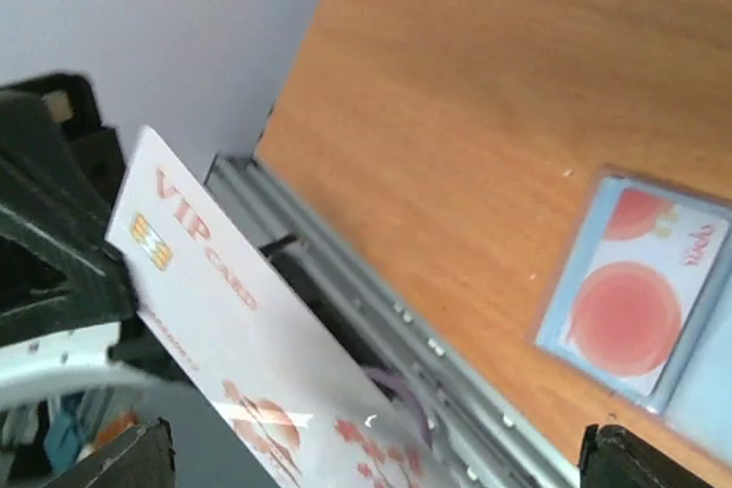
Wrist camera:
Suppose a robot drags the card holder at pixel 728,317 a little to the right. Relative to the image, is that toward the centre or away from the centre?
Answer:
Away from the centre.
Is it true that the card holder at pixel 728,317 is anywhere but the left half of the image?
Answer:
Yes.
